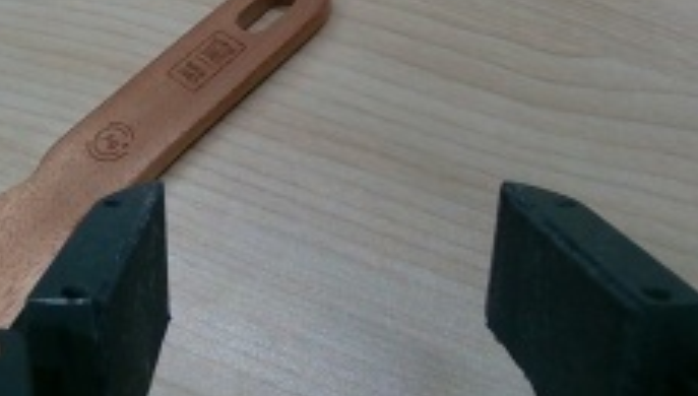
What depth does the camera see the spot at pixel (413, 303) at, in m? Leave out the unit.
0.150

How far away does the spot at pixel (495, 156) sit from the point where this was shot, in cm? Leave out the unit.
16.9

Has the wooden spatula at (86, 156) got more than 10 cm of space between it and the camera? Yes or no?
yes

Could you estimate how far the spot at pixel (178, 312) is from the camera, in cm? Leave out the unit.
14.6

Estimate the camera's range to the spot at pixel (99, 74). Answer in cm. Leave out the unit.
17.8

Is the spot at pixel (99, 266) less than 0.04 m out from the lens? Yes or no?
no

